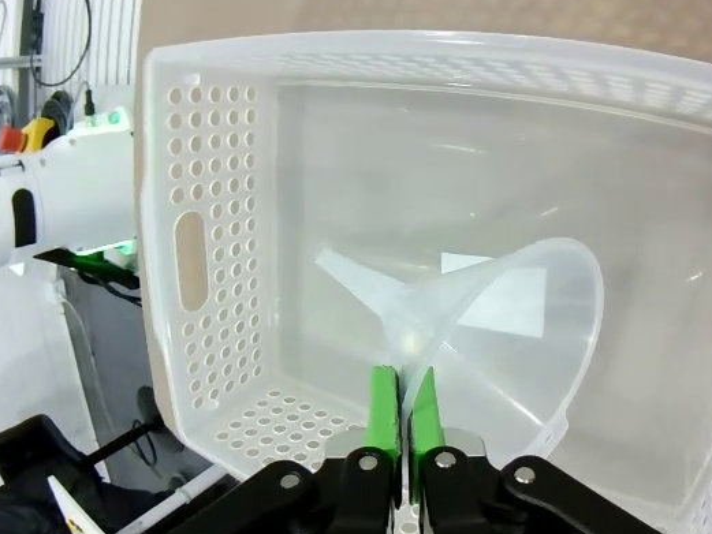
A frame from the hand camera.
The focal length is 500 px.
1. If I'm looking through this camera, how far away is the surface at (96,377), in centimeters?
249.9
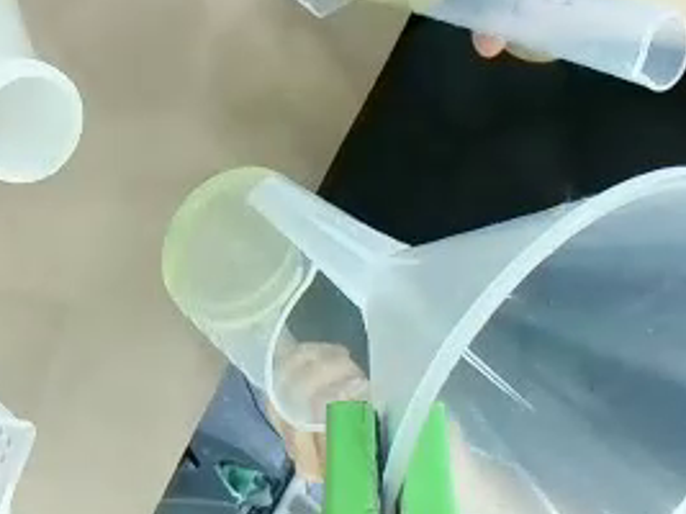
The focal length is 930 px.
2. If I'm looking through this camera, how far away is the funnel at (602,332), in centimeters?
18.8
